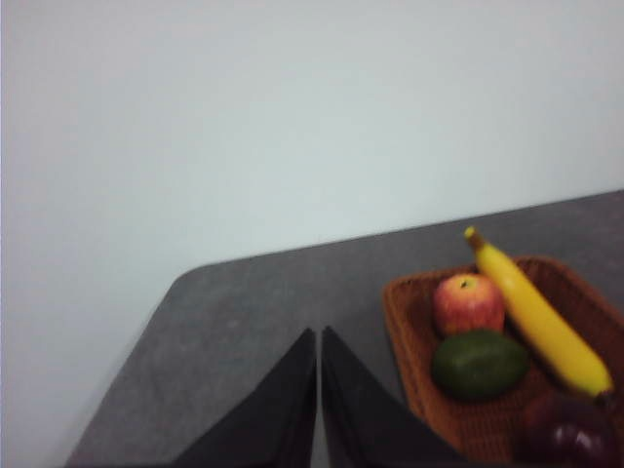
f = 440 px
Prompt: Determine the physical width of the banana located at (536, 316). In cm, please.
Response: Approximately 4 cm.

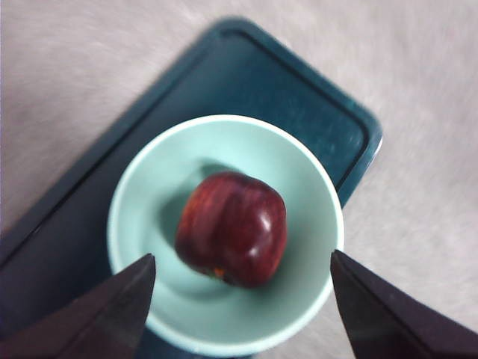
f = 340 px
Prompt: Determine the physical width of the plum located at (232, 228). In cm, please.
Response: Approximately 6 cm.

